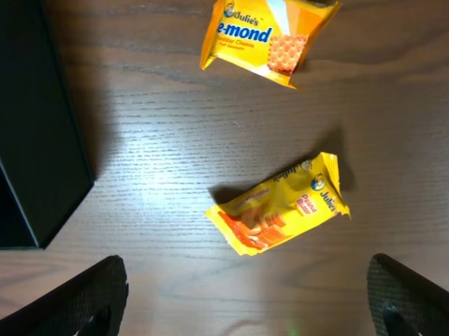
[INFO] grip width for the yellow snack packet located at (294, 201): 5 cm
[INFO] distance camera to the yellow-and-red packet located at (262, 31): 18 cm
[INFO] the yellow snack packet located at (294, 201) span: 11 cm
[INFO] the yellow snack packet located at (294, 201) camera distance: 24 cm
[INFO] camera-to-box located at (19, 177) distance: 17 cm
